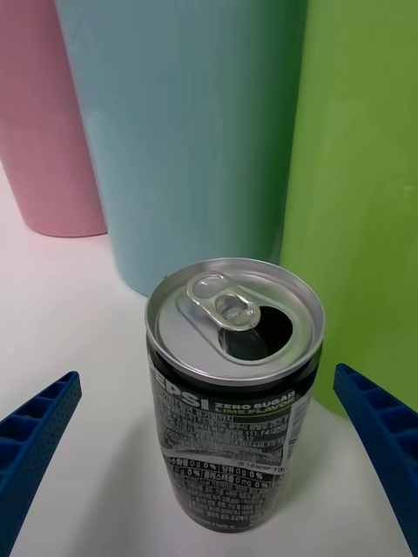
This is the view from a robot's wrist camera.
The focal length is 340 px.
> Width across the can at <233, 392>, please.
0.047 m
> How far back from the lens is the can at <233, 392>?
0.085 m
